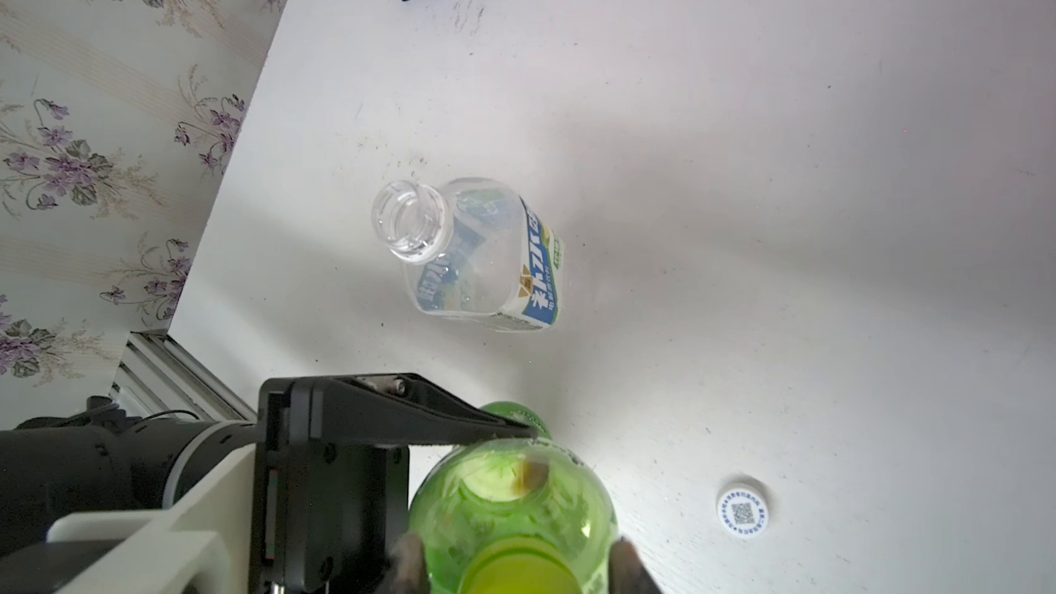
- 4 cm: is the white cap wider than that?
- Nope
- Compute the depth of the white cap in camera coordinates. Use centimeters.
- 27.8 cm
